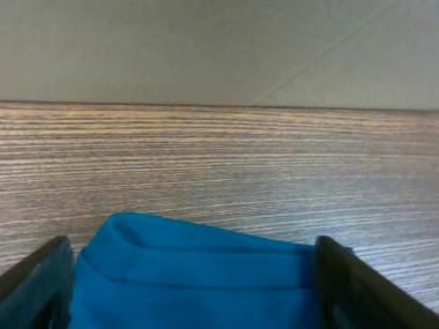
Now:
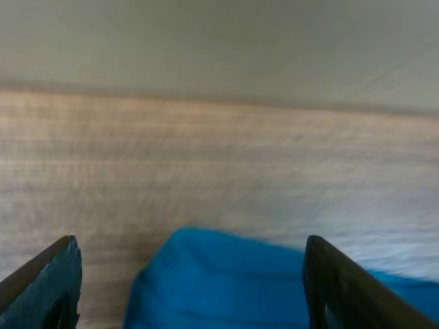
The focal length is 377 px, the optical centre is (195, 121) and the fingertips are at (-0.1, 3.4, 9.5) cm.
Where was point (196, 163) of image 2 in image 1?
[133, 158]
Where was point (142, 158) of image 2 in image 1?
[86, 156]
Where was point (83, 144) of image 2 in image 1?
[35, 147]
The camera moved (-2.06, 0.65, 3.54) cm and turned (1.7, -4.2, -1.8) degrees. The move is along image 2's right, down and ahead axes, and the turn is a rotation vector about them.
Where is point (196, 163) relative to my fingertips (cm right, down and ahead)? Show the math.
Match in image 1: (133, 158)
Lens distortion: small
Without the rotation = (133, 158) rotated by (-1.7, 4.2, 1.8) degrees = (160, 167)
Parallax in x = 160 - 196 = -36 px
Pixels from centre = 160 - 195 = -35 px
Depth = (focal length * move right - pixels from centre * move ahead) / parallax = (377 * (-2.06) - (-35) * 3.54) / (-36) = (-776.62 - (-123.9)) / (-36) = -652.72 / (-36) = 18.1 cm
Right of the camera = (x - centre x) * depth / focal length = (196 - 195) * 18.1 / 377 = 0.0 cm
Down from the camera = (y - centre y) * depth / focal length = (163 - 121) * 18.1 / 377 = 2.0 cm
From the fingertips = (right, down, depth) - fingertips = (0.0, 2.0, 18.1) - (-0.1, 3.4, 9.5) = (0.1, -1.4, 8.6) cm
Between the fingers? no
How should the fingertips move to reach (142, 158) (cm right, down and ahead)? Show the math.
Match in image 1: (86, 156)
Lens distortion: small
Without the rotation = (86, 156) rotated by (-1.7, 4.2, 1.8) degrees = (114, 164)
Parallax in x = 114 - 142 = -28 px
Pixels from centre = 114 - 195 = -81 px
Depth = (focal length * move right - pixels from centre * move ahead) / parallax = (377 * (-2.06) - (-81) * 3.54) / (-28) = (-776.62 - (-286.74)) / (-28) = -489.88 / (-28) = 17.5 cm
Right of the camera = (x - centre x) * depth / focal length = (142 - 195) * 17.5 / 377 = -2.5 cm
Down from the camera = (y - centre y) * depth / focal length = (158 - 121) * 17.5 / 377 = 1.7 cm
From the fingertips = (right, down, depth) - fingertips = (-2.5, 1.7, 17.5) - (-0.1, 3.4, 9.5) = (-2.4, -1.7, 8.0) cm
Between the fingers? no
